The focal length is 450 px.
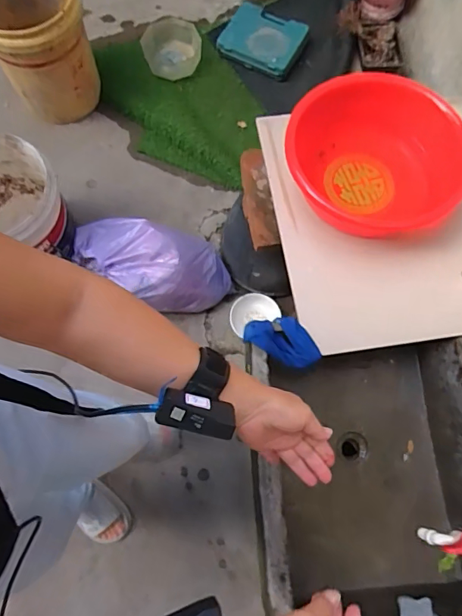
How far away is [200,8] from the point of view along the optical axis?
1.56m

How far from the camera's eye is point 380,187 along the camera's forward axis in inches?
39.50

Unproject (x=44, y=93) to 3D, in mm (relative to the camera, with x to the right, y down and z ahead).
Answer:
(-539, -619, 1312)

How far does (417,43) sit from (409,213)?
0.82 metres

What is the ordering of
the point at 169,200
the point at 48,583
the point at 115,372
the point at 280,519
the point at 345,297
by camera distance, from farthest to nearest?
the point at 169,200 → the point at 48,583 → the point at 345,297 → the point at 280,519 → the point at 115,372

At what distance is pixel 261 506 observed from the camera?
81.8 cm

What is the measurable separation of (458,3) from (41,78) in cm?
126.4

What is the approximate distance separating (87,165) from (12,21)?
0.42m

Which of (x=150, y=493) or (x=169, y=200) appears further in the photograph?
(x=169, y=200)

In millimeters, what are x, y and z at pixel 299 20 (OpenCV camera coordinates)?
(219, -916, 1447)

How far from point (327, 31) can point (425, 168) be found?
30.76 inches

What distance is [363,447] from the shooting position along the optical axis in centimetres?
103.2

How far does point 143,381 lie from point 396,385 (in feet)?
2.63

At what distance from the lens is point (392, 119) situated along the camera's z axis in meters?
0.95

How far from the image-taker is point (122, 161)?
1431mm

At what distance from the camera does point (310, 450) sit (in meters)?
0.52

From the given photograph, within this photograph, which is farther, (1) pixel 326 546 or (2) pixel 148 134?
(2) pixel 148 134

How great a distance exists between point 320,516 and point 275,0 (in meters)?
1.58

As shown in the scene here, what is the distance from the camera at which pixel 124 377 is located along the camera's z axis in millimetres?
429

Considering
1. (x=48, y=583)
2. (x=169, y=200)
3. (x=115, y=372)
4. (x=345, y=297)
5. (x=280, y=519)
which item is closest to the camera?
(x=115, y=372)

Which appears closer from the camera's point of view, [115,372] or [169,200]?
[115,372]

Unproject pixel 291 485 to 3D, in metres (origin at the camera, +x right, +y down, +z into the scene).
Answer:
(0.137, 0.404, 1.017)

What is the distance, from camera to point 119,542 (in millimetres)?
1159
